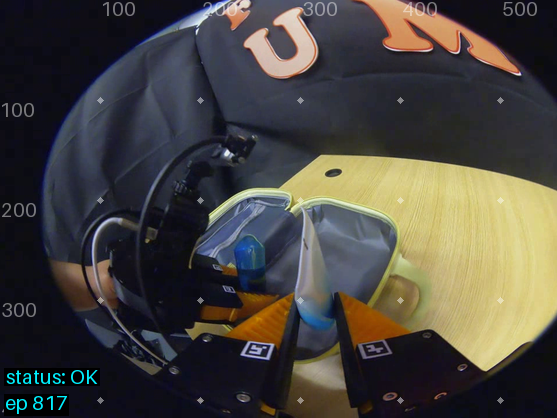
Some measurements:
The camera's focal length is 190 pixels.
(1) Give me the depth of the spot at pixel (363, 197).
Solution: Estimated at 39.6 cm.
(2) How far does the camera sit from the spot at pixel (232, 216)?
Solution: I'd say 46.5 cm.
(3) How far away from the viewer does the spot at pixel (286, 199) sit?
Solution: The spot at pixel (286, 199) sits about 41.1 cm away.
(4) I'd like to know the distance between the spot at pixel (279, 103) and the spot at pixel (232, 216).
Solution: approx 43.6 cm
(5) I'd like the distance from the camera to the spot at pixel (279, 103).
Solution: 52.8 cm or so.
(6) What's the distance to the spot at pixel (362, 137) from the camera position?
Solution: Roughly 47.4 cm.
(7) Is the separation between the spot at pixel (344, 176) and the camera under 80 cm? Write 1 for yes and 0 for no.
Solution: 1
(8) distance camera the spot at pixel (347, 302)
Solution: The spot at pixel (347, 302) sits about 11.4 cm away.
